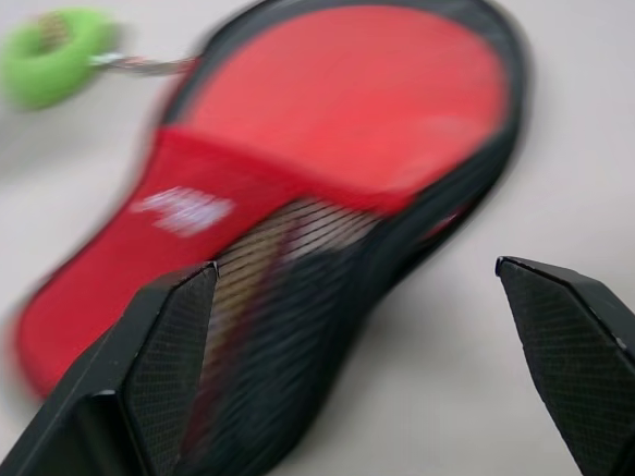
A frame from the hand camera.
### Identify the one closer to the camera: the point at column 593, row 365 or the point at column 182, row 232. Return JSON.
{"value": "point at column 593, row 365"}

### Find the depth of the point at column 172, row 407. Answer in cm. Return JSON.
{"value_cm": 7.2}

### So how far is the point at column 182, row 232 from the point at column 538, row 351? Answer in cm. Return JSON.
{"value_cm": 13.2}

### Kindly provide the distance between the point at column 612, row 453 and the point at column 172, row 407. Answer in cm. Return JSON.
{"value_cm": 7.0}

### Of the point at column 538, row 351 and the point at column 612, row 453, is the latter farther from the camera? Return JSON.
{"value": false}

### does the point at column 149, row 369 sit further than 5 cm away from the lens
Return JSON.
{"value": true}

### I'd like the distance from the camera to the point at column 609, row 392. Answer in cm. Return JSON.
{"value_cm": 6.6}

